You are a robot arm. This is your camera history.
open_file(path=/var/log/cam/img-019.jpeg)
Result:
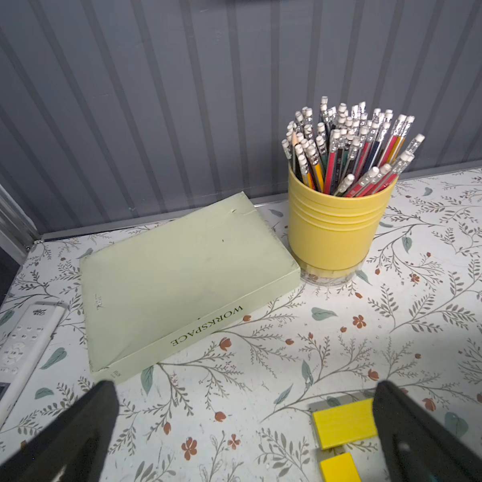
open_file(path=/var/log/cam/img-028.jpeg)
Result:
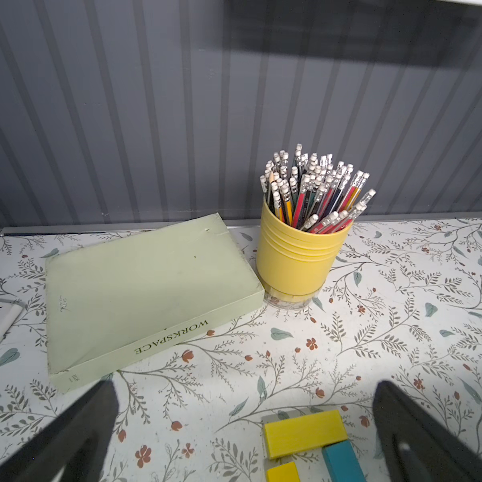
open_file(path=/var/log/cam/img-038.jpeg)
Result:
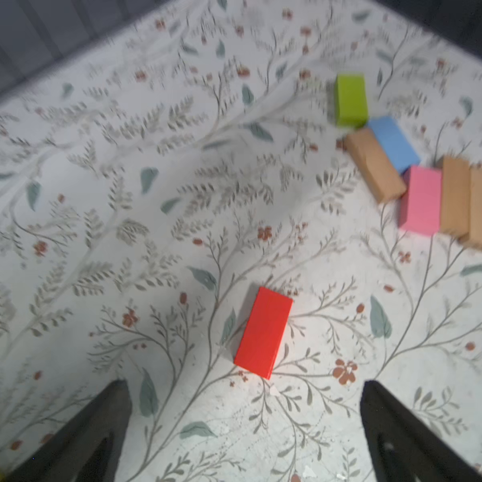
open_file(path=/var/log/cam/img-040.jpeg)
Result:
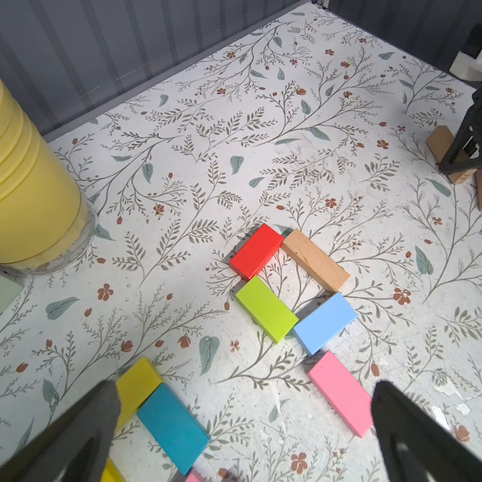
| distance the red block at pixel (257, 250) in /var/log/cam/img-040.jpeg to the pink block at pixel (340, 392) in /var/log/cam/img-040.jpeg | 5.7 in |
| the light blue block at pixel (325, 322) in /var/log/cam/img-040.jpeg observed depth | 10.3 in |
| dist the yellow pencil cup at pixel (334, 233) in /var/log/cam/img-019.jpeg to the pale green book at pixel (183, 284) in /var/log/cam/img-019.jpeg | 7.8 in |
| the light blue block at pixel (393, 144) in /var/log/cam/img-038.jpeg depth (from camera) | 10.6 in |
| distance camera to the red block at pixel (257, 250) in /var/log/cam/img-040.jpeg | 11.6 in |
